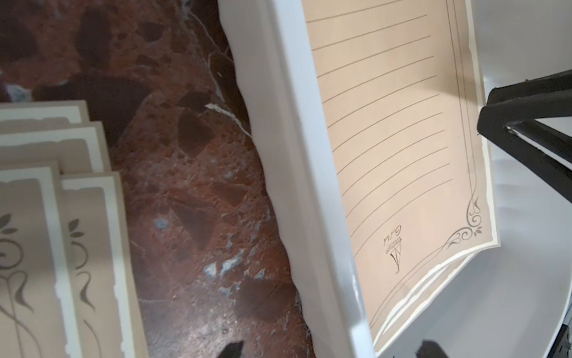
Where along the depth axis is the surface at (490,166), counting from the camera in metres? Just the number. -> 0.269
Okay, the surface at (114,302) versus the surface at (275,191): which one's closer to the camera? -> surface at (114,302)
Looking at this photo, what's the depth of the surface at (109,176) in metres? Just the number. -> 0.121
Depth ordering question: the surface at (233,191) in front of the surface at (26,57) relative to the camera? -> No
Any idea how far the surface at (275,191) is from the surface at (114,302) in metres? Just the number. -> 0.071
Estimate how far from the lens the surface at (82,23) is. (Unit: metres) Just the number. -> 0.119
